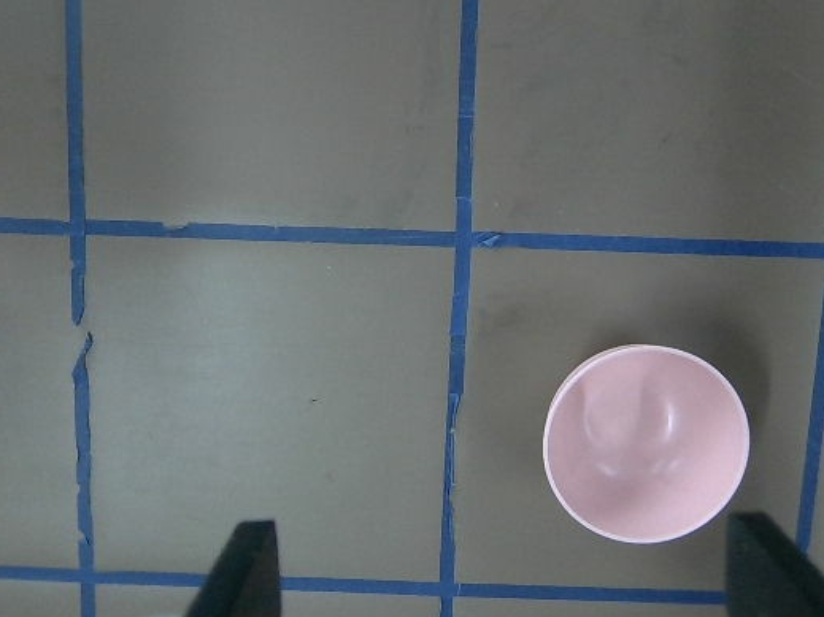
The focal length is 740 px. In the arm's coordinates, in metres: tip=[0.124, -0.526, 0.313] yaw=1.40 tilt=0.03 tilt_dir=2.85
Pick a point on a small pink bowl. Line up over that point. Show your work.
Small pink bowl: pixel (646, 441)
Spot straight below the gripper: (464, 325)
Error right in the image ≈ 0.117 m
Error up in the image ≈ -0.078 m
Image right, in the arm's axes = (cos(yaw), sin(yaw)) = (cos(1.40), sin(1.40)) = (0.170, 0.985)
Image up, in the arm's axes = (-sin(yaw), cos(yaw)) = (-0.985, 0.170)
Move = error right * image right + error up * image up = 0.117 * (0.170, 0.985) + (-0.078) * (-0.985, 0.170) = (0.097, 0.102) m
Goal = tip + move = (0.124, -0.526) + (0.097, 0.102) = (0.221, -0.424) m
Length of the move = sqrt(0.097^2 + 0.102^2) = 0.141 m
Lined up before moving (within 0.02 m)? 0.141 >= 0.02, so no
